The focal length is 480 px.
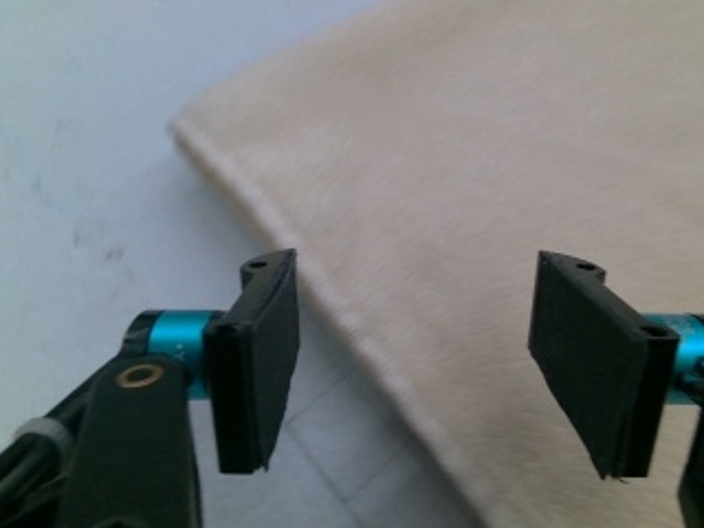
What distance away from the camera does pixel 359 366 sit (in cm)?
13.1

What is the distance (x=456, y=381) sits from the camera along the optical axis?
0.128 meters

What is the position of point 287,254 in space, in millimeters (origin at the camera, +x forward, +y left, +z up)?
(98, 13, 2)

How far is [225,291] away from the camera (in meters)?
0.144

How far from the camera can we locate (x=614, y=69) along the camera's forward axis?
190 mm

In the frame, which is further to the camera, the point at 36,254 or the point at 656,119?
the point at 656,119

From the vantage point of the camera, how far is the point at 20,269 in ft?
0.492

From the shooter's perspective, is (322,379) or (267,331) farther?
(322,379)

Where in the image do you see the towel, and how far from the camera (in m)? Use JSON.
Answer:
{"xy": [588, 144], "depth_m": 0.170}

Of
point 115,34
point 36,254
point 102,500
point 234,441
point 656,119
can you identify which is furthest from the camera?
point 115,34

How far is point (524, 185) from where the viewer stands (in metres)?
0.161

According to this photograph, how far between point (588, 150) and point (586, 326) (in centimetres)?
11.2

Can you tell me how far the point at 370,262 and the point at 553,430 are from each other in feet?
0.225

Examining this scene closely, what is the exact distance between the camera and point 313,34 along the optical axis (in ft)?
0.673

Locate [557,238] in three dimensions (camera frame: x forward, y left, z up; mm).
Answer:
(150, -66, 8)

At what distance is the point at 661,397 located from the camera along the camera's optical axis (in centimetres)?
6.7

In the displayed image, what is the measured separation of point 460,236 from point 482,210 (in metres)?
0.013

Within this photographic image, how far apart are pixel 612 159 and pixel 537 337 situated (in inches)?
4.05
